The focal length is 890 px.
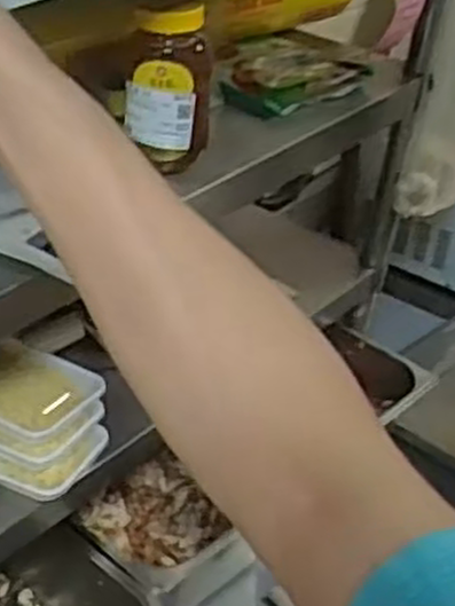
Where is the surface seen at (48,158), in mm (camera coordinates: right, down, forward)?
(-74, -58, 373)

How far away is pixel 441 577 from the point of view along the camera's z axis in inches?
11.90

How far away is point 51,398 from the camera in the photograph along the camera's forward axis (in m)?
0.836

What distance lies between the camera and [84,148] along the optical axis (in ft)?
1.220

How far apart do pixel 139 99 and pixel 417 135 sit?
0.458m

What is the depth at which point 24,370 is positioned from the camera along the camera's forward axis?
0.853 meters

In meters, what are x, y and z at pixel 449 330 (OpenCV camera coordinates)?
(0.365, 0.052, 1.538)

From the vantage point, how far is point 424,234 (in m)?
1.733

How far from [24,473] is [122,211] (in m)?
0.521

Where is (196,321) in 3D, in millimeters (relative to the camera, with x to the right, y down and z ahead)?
(-13, 8, 365)

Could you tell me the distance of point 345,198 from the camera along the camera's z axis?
1.789 m

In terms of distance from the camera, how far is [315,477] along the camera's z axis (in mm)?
360

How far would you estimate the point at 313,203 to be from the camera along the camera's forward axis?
72.65 inches

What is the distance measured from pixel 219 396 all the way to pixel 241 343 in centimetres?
2.4

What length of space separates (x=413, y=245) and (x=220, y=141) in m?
0.803

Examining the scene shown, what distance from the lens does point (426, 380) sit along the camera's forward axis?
1208 mm
